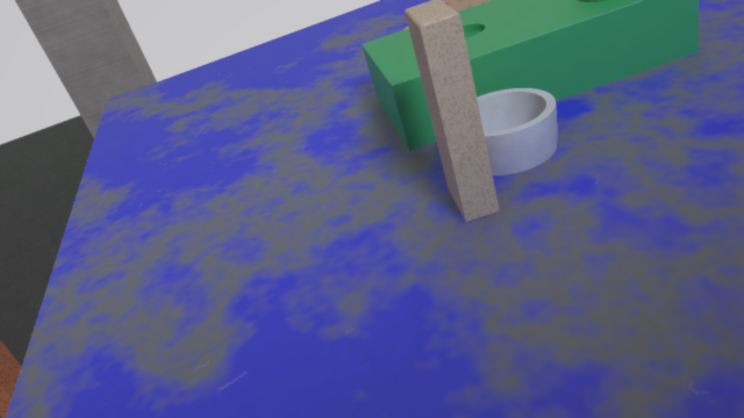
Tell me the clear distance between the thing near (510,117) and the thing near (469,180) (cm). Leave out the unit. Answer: 0.4
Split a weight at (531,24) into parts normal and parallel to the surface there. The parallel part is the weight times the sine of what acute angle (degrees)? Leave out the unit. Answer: 0
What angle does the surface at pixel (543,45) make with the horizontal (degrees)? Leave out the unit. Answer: 90
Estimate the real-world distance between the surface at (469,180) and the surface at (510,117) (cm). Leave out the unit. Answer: 8.6
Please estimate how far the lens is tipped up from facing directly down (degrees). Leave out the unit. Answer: 60
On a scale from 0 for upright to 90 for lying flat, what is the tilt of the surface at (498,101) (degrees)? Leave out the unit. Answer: 4
